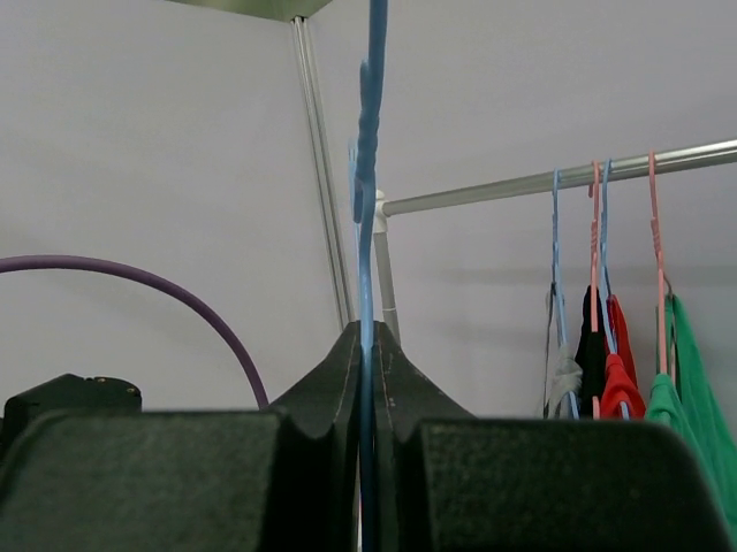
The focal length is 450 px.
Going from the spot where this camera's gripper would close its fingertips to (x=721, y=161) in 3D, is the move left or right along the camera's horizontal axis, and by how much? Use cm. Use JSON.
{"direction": "right", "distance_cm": 28.6}

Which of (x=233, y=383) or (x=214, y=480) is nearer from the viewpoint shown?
(x=214, y=480)

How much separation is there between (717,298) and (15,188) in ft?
3.219

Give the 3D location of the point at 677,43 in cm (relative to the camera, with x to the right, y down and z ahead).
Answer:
(36.3, -28.2, 52.4)

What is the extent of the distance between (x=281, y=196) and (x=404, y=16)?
422 mm

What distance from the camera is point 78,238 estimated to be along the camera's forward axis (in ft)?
2.383

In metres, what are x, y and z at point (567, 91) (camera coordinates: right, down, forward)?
(0.276, -0.267, 0.624)

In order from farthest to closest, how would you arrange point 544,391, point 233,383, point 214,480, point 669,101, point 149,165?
point 233,383
point 149,165
point 544,391
point 669,101
point 214,480

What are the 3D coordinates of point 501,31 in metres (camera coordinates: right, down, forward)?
(0.200, -0.380, 0.676)

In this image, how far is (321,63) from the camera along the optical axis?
3.236ft

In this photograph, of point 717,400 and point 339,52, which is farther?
point 339,52

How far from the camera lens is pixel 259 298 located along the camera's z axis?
3.076 ft

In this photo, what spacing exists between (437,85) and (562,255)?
1.194 ft

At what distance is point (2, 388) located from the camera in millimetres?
661

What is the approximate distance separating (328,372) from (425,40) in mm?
813

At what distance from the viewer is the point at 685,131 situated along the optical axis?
53.4cm

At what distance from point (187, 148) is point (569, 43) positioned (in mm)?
663

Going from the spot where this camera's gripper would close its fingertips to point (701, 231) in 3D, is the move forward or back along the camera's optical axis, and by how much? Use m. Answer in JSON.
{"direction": "forward", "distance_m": 0.390}

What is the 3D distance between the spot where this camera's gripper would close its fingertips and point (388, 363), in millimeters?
44

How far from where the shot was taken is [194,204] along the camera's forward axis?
84.8cm

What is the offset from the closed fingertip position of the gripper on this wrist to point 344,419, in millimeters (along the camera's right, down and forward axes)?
(-3, 5, -75)

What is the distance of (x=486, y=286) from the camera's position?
0.781 meters

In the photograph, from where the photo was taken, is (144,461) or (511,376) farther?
(511,376)

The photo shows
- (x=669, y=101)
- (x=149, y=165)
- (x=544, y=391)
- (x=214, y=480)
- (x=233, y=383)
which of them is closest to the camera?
(x=214, y=480)

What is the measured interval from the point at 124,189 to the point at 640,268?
817 mm

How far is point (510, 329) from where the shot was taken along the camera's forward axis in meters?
0.763

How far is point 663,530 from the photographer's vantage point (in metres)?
0.029
